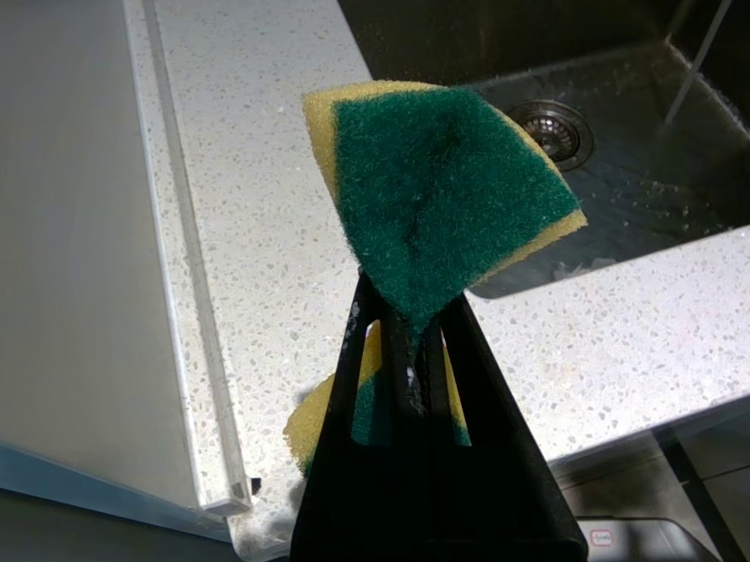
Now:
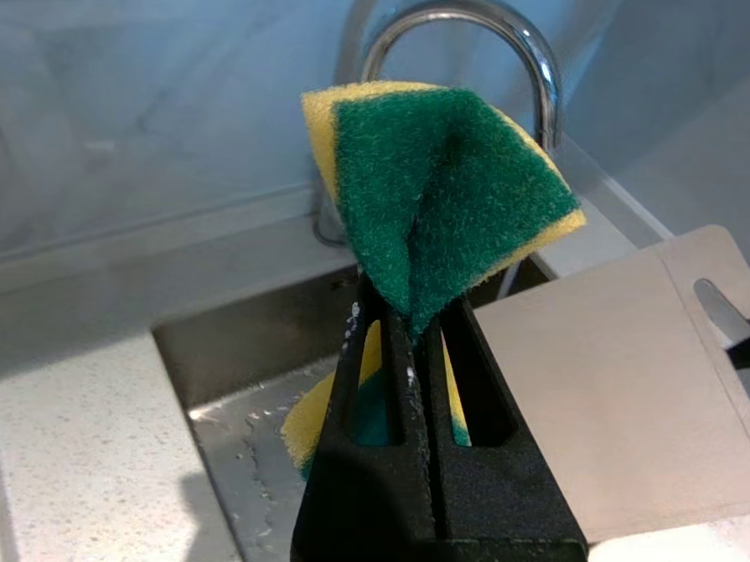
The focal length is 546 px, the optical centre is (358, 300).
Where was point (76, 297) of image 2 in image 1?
out of view
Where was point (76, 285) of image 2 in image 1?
out of view
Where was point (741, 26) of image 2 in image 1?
out of view
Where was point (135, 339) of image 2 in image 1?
out of view
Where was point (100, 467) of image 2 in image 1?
[257, 18]
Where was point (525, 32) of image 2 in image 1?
out of view
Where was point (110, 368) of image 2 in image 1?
out of view
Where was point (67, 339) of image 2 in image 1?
out of view
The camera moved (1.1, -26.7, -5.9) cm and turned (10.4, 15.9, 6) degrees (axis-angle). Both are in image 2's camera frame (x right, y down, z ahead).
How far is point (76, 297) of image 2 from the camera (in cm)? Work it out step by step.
Same point in image 1: out of view, so can't triangulate
Depth by eye ≈ 55.6 cm
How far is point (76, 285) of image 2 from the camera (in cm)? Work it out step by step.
Same point in image 1: out of view, so can't triangulate
Depth by eye ≈ 56.4 cm
